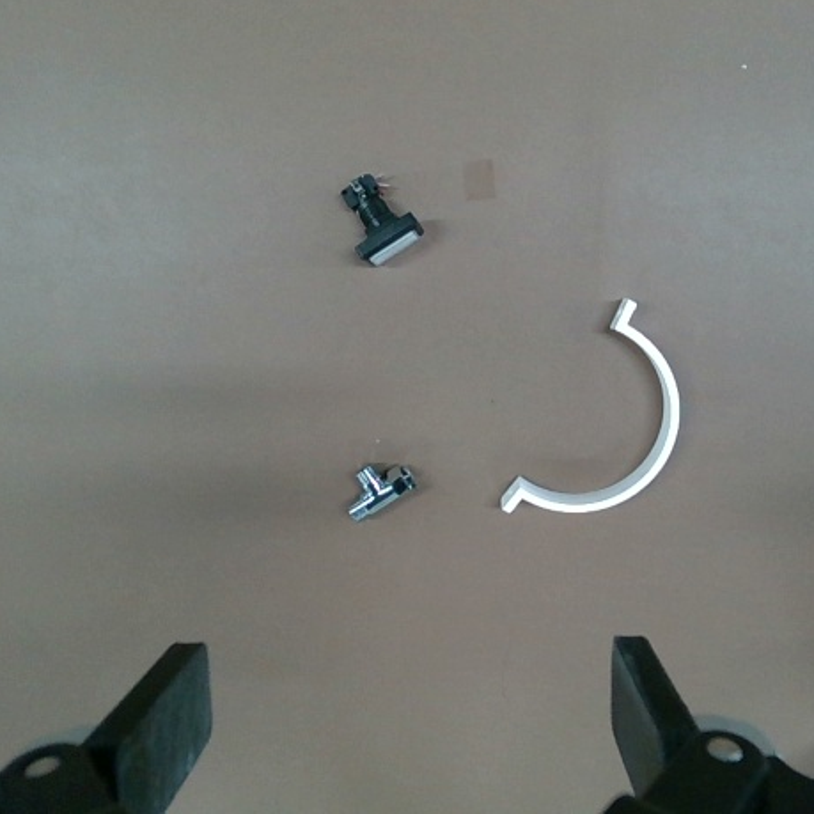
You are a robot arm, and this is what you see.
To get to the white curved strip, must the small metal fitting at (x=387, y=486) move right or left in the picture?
right

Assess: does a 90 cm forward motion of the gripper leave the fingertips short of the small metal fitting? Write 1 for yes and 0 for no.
0

